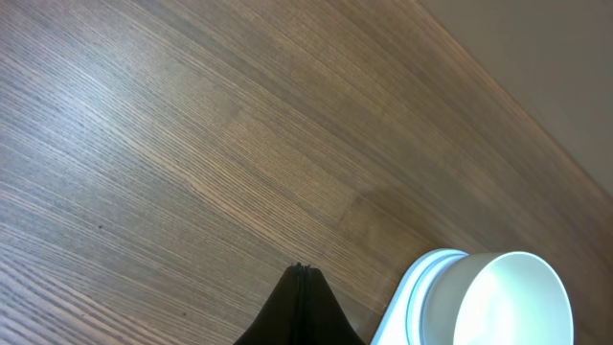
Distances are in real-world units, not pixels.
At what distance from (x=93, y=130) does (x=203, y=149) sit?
96 millimetres

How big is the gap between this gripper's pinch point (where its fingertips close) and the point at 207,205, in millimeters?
233

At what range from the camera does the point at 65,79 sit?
0.899 feet

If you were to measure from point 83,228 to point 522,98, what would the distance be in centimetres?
59.0

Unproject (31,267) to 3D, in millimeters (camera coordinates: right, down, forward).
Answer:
(-227, 78, 252)

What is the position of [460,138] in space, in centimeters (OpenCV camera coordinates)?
(21.5, -4.9, 43.5)

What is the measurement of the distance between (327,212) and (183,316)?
0.580 ft

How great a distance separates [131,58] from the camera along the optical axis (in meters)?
0.295

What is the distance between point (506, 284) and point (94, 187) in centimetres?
44.5

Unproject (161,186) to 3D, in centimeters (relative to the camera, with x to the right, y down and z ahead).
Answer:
(-13.8, 1.2, 29.3)

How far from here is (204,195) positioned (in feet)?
1.006

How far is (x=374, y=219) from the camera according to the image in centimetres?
37.3

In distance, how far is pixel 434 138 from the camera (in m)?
0.418

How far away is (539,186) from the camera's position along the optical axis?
486 mm

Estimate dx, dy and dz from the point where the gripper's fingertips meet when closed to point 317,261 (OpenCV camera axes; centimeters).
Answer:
(1.2, 6.3, 24.7)

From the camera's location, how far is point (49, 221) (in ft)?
0.851

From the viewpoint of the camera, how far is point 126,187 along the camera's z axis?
0.929 ft

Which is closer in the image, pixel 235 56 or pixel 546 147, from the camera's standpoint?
pixel 235 56

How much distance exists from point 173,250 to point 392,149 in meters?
0.273

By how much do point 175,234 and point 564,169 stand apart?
23.58 inches

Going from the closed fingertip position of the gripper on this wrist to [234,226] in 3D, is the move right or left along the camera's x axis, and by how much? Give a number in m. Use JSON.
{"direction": "left", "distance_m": 0.073}

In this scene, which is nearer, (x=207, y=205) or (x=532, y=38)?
(x=207, y=205)

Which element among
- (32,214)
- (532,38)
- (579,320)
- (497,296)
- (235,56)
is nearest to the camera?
(32,214)

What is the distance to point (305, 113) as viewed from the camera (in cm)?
35.4

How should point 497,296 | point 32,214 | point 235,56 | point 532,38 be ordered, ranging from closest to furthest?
point 32,214 → point 235,56 → point 497,296 → point 532,38

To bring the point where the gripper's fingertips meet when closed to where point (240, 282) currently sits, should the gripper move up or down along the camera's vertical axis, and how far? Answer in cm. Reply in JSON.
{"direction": "down", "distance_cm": 7.5}

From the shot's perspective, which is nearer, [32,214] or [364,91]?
[32,214]
